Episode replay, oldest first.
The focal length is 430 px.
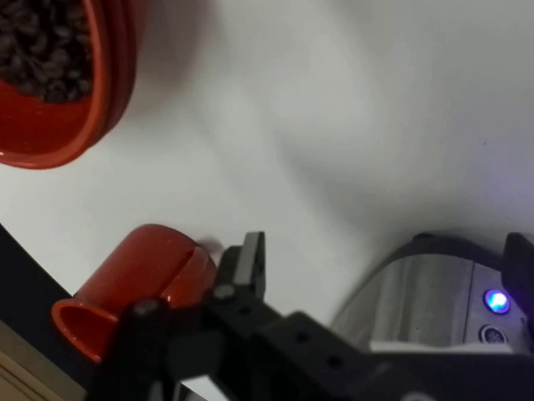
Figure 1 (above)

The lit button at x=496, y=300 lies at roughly eighteen centimetres from the camera.
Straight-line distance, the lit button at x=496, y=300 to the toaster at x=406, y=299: four centimetres.
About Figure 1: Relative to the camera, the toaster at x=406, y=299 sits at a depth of twenty centimetres.
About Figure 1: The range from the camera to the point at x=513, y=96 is seventeen centimetres.
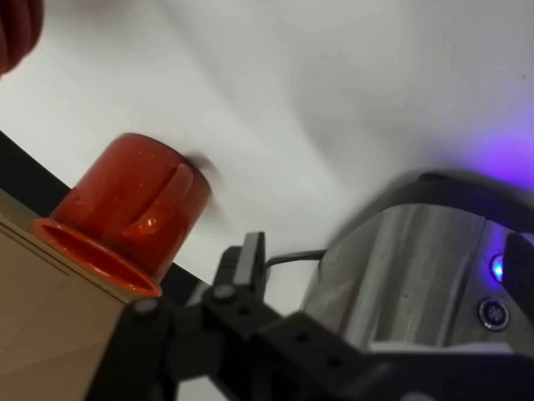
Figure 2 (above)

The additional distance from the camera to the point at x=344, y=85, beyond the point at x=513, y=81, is four centimetres.
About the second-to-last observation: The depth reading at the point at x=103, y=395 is eight centimetres.
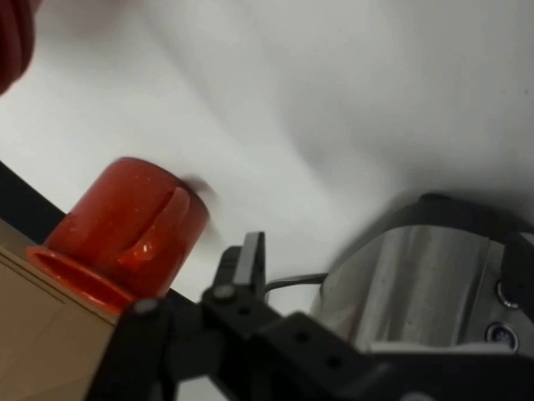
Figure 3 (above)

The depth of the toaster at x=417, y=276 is sixteen centimetres.
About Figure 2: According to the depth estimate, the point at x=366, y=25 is fifteen centimetres from the camera.
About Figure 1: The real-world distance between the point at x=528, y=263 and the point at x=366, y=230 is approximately twelve centimetres.
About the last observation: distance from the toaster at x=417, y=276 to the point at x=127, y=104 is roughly eighteen centimetres
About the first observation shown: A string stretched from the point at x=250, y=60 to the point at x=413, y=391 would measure eighteen centimetres.
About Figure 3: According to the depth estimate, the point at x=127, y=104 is twenty-five centimetres from the camera.
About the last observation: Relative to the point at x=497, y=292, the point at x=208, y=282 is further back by thirty-one centimetres.
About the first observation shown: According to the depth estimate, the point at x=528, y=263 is fourteen centimetres from the camera.
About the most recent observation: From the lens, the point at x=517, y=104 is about fourteen centimetres away.
